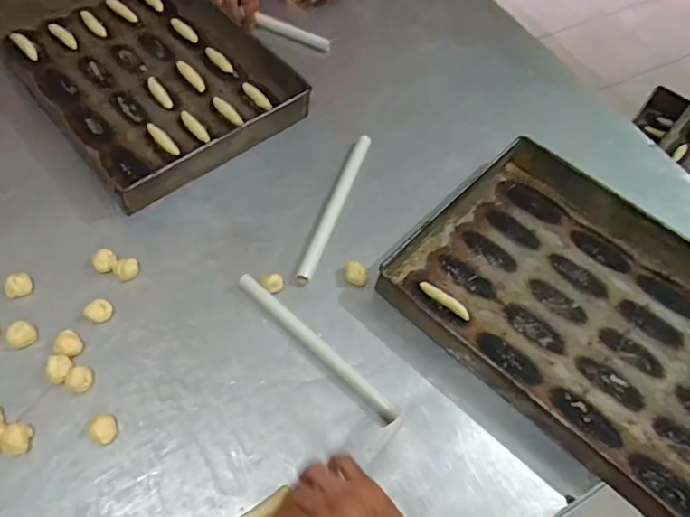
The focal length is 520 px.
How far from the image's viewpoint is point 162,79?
2.860ft

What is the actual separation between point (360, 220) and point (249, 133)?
0.223 metres

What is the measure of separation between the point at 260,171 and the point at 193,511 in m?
0.490

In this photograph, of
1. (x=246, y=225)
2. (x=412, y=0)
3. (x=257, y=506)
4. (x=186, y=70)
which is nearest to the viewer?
(x=257, y=506)

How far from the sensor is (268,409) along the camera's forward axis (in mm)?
616

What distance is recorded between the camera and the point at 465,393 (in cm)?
67.5

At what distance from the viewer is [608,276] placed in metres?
0.774

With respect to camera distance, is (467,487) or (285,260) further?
(285,260)

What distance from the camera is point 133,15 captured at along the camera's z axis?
0.945 m

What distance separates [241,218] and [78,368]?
29.8cm

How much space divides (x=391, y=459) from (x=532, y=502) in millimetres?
165

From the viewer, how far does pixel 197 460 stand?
0.583m

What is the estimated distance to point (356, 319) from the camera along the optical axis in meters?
0.692

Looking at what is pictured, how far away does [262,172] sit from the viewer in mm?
811

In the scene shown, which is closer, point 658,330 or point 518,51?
point 658,330

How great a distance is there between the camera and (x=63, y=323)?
2.112 feet

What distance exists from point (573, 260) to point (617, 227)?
0.283ft

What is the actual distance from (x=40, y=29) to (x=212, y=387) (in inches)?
29.47

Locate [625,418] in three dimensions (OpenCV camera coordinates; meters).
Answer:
(0.348, 0.200, 0.666)

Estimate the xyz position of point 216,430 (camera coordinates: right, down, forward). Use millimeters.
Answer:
(-153, 204, 601)

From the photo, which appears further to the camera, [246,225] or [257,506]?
[246,225]

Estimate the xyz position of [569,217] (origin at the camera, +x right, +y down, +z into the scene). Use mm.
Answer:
(344, -63, 819)

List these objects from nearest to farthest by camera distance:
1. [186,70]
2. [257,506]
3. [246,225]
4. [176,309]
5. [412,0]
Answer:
[257,506], [176,309], [246,225], [186,70], [412,0]
